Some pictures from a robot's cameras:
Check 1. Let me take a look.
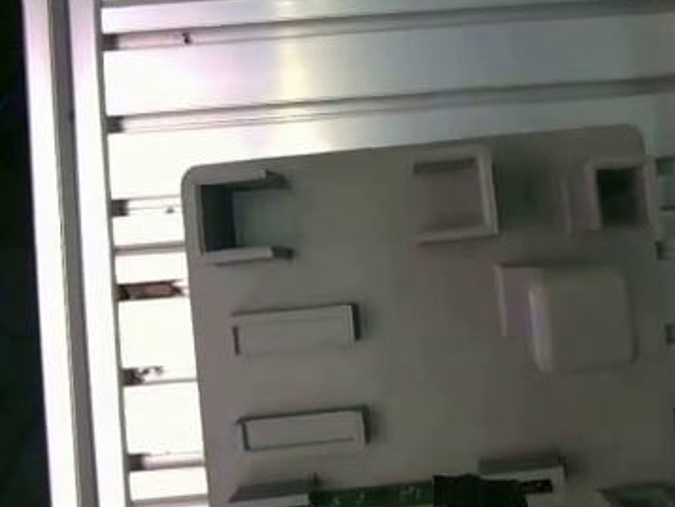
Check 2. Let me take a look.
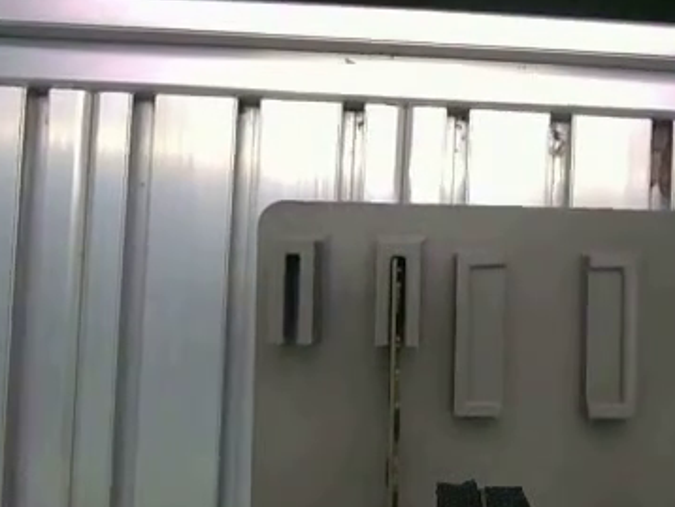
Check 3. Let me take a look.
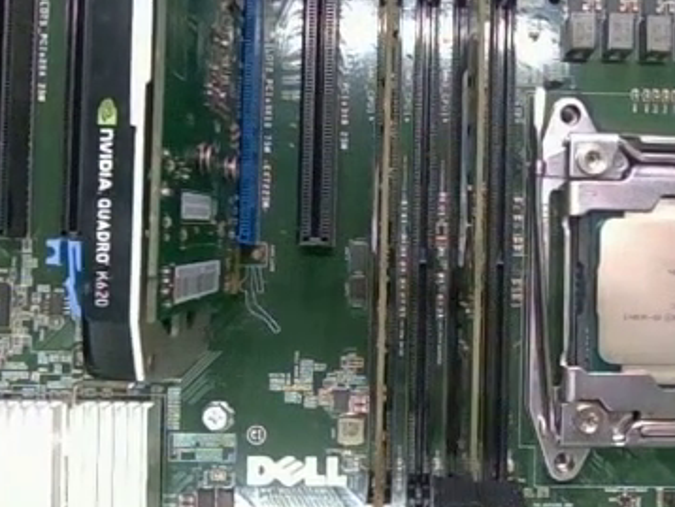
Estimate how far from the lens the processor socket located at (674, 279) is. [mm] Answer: 188
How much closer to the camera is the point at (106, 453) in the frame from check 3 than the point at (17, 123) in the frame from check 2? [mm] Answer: 97
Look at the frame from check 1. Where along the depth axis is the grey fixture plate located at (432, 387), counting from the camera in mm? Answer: 343
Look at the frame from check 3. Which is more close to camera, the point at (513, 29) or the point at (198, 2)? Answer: point at (198, 2)
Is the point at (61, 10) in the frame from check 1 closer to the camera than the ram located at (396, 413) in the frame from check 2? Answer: no
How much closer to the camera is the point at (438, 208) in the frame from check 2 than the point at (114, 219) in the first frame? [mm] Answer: 92
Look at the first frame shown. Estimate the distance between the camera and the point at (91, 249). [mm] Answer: 367
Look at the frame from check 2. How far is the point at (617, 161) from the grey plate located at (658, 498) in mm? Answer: 127
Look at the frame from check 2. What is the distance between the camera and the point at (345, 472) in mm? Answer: 277
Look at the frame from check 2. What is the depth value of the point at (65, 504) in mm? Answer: 294
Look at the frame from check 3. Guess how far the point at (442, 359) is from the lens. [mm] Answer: 198
